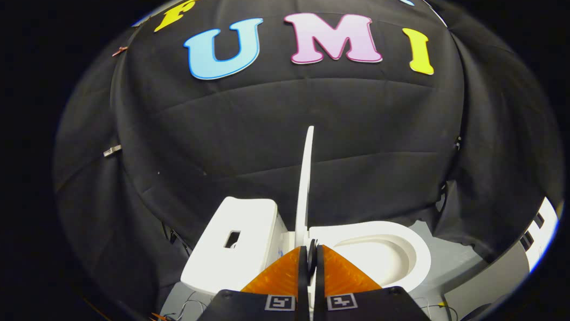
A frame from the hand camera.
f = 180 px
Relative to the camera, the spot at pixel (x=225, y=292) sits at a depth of 6.2cm.
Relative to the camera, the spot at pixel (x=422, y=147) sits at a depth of 69.2cm.
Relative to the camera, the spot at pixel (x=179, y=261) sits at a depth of 85.5cm.
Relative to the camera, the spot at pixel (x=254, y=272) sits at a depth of 28.4cm.
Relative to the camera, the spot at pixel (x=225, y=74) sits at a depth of 58.0cm.
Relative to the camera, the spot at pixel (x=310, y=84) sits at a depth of 60.7cm.
